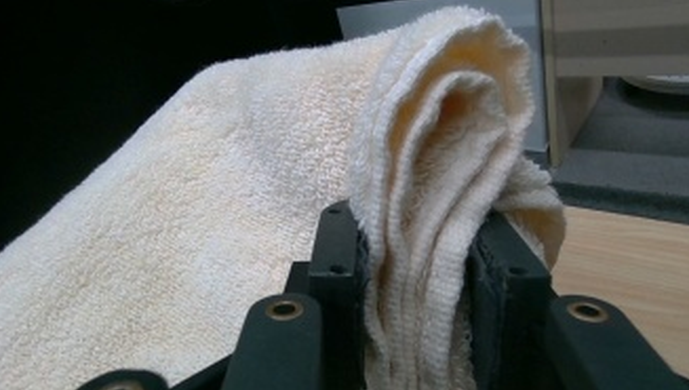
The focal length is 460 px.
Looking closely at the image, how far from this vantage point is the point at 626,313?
1.118ft

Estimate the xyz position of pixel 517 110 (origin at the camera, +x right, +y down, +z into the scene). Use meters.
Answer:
(0.035, -0.017, 0.091)

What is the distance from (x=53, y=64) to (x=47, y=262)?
3.704ft

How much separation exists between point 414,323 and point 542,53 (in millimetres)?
1404

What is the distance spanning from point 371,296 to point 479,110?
0.041m

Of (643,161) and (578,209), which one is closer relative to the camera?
(578,209)

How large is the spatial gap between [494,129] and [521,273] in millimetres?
31

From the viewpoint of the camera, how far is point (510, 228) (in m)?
0.085

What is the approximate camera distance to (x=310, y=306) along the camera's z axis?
0.069 metres

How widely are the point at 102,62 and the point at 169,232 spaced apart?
1.189 m

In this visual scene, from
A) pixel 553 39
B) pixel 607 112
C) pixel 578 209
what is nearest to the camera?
pixel 578 209

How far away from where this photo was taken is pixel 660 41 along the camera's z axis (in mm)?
1125

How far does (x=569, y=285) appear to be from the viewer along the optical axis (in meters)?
0.378

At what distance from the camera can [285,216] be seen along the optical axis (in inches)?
4.73

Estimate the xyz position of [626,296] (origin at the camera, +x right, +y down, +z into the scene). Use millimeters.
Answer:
(227, 81, 352)

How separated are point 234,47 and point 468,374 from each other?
1444mm

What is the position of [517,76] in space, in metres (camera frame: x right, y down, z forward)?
(0.035, -0.024, 0.091)

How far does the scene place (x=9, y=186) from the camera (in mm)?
1017

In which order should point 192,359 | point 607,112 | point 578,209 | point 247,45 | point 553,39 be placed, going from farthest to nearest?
1. point 607,112
2. point 247,45
3. point 553,39
4. point 578,209
5. point 192,359

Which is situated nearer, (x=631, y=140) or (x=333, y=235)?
(x=333, y=235)

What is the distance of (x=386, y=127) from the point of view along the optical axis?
83mm

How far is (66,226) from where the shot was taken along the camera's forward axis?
0.144m

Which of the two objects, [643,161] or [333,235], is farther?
[643,161]
